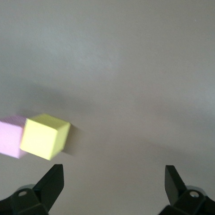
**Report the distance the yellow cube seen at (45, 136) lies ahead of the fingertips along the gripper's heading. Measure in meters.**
Approximately 0.154 m.

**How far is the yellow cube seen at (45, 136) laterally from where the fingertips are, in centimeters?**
Probably 13.5 cm left.

